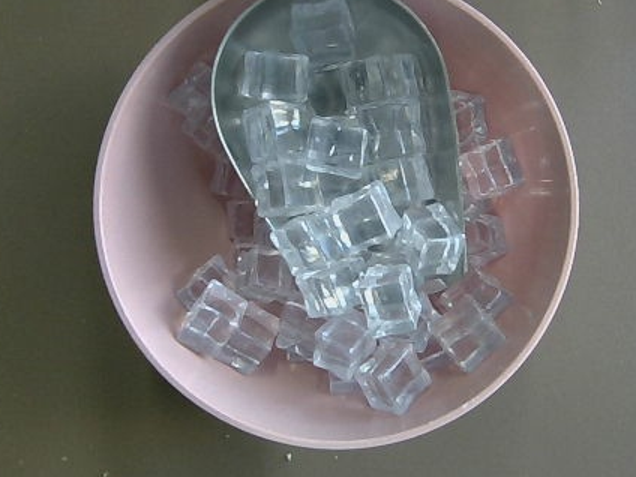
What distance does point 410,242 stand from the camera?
0.968ft

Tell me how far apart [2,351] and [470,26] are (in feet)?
0.982

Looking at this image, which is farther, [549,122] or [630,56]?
[630,56]

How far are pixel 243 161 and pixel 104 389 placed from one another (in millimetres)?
168

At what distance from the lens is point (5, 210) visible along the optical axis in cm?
39.2

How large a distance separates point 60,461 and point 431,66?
0.289 m

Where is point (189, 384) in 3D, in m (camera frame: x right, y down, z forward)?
(-0.053, 0.061, 0.294)

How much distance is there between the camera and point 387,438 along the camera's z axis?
0.288 meters

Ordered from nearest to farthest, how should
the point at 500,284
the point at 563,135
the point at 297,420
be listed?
the point at 563,135 < the point at 297,420 < the point at 500,284

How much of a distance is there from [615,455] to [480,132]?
0.653 feet

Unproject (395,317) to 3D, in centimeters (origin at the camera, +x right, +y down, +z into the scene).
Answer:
(3.3, 3.4, 29.5)

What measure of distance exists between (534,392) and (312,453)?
5.03 inches

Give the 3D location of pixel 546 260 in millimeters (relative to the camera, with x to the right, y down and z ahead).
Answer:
(102, 10, 302)

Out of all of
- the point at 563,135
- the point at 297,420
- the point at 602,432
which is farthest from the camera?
the point at 602,432

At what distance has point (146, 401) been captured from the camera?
0.389 metres

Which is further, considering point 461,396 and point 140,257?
point 140,257

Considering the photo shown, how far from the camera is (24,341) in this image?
15.39 inches

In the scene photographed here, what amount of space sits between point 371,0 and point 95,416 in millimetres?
265

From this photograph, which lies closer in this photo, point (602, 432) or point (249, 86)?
point (249, 86)

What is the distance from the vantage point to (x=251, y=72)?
29.7 cm

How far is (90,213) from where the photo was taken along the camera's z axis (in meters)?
0.390

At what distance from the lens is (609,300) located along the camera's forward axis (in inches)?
15.03

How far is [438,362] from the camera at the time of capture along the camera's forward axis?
1.023 feet
